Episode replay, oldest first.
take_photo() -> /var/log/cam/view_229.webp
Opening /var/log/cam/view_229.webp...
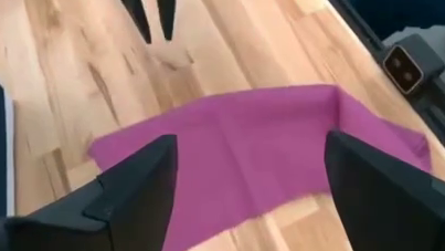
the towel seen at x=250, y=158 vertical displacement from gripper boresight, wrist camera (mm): 135 down
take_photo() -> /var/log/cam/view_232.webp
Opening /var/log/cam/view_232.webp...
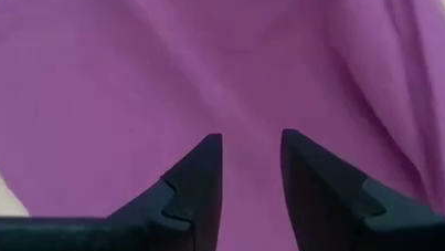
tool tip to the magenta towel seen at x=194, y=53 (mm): 87
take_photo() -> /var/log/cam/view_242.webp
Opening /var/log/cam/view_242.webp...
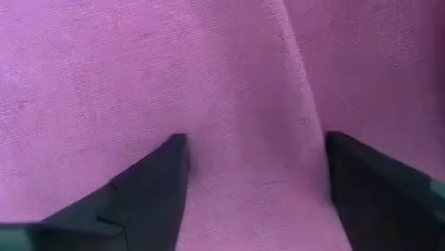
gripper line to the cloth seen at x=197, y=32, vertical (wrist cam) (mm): 35 up
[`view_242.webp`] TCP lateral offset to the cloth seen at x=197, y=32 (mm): 17 to the left
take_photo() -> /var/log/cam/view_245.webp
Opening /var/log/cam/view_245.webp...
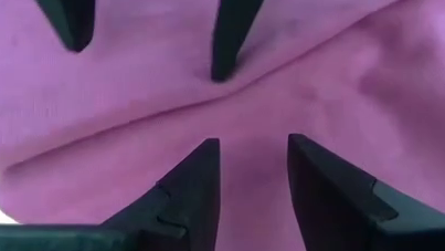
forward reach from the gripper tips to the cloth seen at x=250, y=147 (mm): 14
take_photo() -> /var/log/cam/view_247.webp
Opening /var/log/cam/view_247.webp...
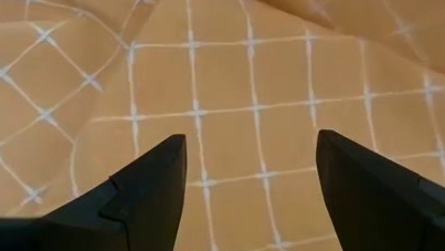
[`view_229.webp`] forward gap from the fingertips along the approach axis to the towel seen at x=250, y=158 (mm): 224
